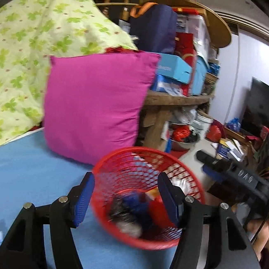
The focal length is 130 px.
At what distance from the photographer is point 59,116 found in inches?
12.97

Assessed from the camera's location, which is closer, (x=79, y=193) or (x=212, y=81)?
(x=79, y=193)

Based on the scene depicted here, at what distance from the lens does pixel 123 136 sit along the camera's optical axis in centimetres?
33.1

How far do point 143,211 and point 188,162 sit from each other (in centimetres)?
114.4

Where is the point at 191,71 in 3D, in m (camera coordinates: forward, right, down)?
(0.636, 0.344, -0.373)

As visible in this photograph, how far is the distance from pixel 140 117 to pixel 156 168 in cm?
24.3

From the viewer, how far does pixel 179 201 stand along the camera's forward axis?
0.240 feet

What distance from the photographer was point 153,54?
27.6cm

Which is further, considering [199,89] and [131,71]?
[199,89]

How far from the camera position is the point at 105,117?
30.5 centimetres

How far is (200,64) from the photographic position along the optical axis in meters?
0.740

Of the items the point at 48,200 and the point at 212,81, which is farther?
the point at 212,81

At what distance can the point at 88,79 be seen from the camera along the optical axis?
29.4 cm

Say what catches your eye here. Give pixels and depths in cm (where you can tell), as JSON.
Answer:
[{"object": "pink pillow", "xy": [94, 103], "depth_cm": 30.0}, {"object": "blue sheet", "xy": [11, 176]}, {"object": "red basket", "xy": [194, 180], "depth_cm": 26.4}]

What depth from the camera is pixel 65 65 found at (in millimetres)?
315

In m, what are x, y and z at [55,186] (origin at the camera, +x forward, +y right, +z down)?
(0.302, -0.231, 0.151)

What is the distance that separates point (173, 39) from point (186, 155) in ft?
3.752

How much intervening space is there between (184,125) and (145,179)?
998 millimetres
